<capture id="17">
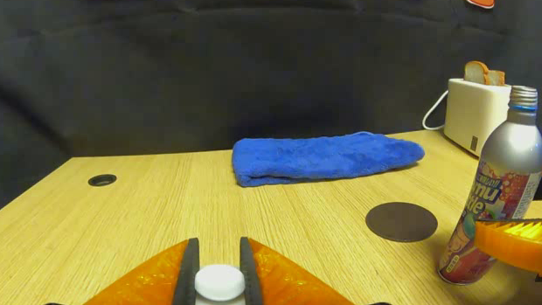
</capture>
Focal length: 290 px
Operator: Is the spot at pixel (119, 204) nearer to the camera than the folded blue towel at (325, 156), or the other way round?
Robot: spot at pixel (119, 204)
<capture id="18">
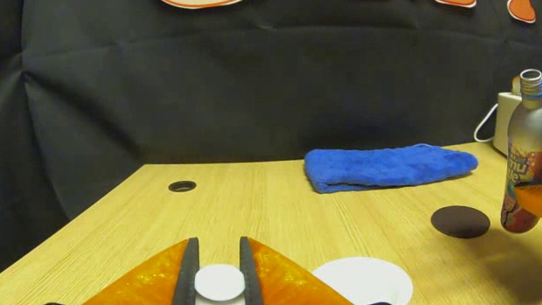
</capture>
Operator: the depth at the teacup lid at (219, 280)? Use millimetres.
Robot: 107
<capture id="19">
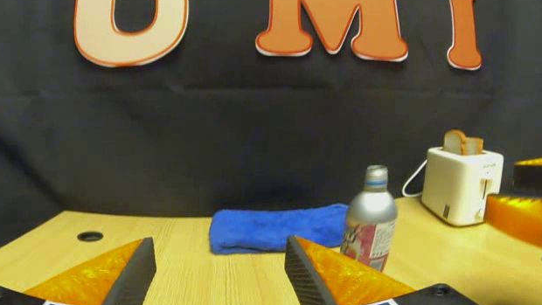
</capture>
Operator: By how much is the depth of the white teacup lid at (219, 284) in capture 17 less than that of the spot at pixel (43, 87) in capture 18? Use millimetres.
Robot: 387
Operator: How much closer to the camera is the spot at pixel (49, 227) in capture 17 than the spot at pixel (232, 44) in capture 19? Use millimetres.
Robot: 255
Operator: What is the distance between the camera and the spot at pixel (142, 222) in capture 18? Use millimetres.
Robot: 403
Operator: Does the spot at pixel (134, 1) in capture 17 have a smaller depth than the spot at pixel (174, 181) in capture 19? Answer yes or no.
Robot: Yes.
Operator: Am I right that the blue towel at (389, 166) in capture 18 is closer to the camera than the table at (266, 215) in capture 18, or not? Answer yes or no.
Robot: No.
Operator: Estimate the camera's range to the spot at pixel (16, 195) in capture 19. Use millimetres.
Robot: 494
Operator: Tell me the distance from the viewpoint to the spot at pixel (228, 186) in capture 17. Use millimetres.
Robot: 465
